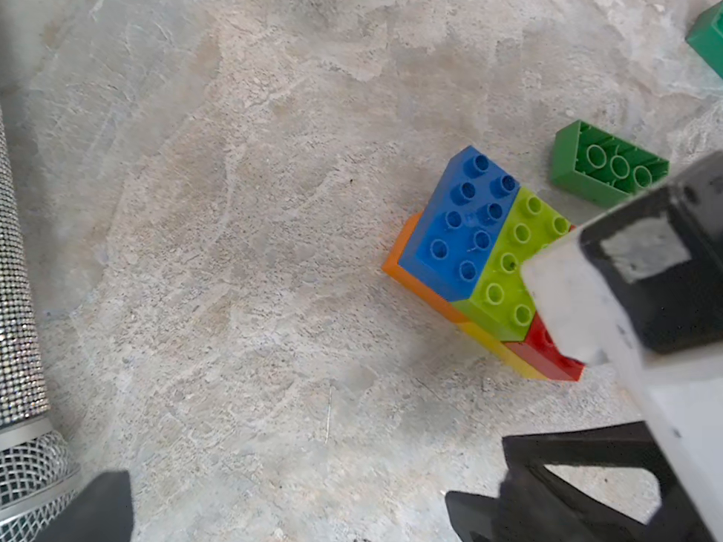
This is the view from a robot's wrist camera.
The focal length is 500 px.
- If you walked around to the far side and faced the camera, would the microphone be on your left or right relative to the blue brick at (459,226)?
- right
- If the microphone were pushed toward the left edge of the photo, would it get horizontally farther from the blue brick at (459,226)?
- yes
